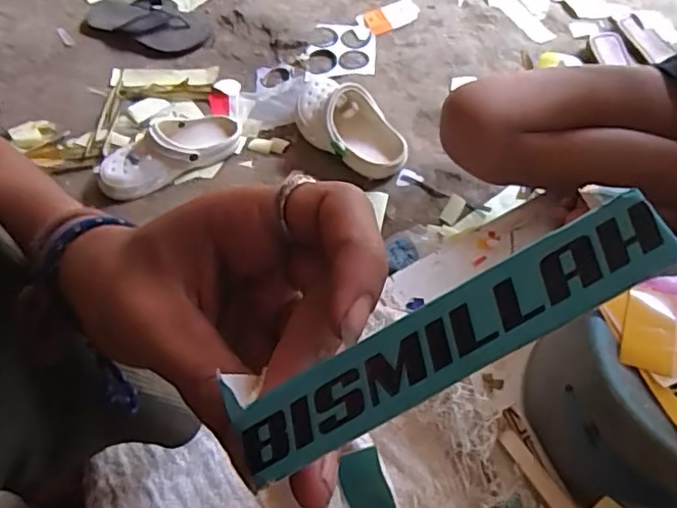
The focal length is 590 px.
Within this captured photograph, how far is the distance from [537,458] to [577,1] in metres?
0.935

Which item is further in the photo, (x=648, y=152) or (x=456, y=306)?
(x=648, y=152)

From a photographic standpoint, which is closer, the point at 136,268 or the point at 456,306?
the point at 456,306

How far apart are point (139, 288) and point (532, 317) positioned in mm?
128

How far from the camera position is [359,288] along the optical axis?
159 mm

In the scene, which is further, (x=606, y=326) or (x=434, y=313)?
(x=606, y=326)

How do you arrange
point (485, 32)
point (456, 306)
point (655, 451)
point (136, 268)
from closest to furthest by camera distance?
1. point (456, 306)
2. point (136, 268)
3. point (655, 451)
4. point (485, 32)

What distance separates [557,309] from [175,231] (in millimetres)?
127

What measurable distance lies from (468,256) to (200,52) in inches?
28.32

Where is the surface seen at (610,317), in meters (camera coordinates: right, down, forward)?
(0.230, 0.054, 0.496)

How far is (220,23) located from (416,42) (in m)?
0.395

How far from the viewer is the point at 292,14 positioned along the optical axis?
1158 millimetres

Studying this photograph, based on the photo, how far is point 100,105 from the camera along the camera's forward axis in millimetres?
1115

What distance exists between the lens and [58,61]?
1155 millimetres

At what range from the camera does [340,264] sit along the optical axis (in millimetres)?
161

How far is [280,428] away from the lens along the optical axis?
0.148m

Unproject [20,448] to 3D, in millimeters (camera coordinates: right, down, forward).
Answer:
(-203, 124, 383)

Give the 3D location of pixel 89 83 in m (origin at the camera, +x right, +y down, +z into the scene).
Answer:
(-0.473, -0.325, 1.128)

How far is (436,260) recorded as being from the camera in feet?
2.425

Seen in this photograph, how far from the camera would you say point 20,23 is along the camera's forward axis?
1.217m

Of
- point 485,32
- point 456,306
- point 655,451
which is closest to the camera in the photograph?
point 456,306

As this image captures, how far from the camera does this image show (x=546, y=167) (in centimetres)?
72.6

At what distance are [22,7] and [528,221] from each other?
1.132 m
